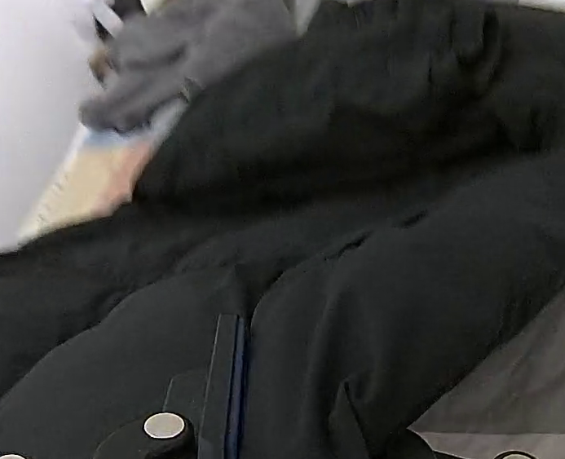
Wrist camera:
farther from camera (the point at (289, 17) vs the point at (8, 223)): The point at (8, 223)
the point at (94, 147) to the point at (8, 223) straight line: 2 feet
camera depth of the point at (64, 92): 5 feet
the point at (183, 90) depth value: 3 feet
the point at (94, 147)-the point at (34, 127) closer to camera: The point at (94, 147)
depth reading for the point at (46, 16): 5 feet
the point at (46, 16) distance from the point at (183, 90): 4 feet
